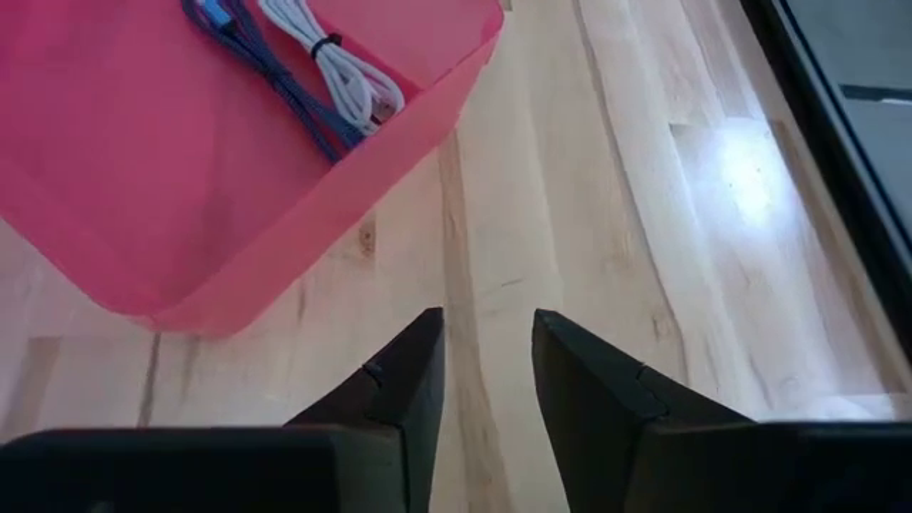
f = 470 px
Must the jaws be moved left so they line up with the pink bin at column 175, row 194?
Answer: yes
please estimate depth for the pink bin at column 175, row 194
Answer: About 0.208 m.
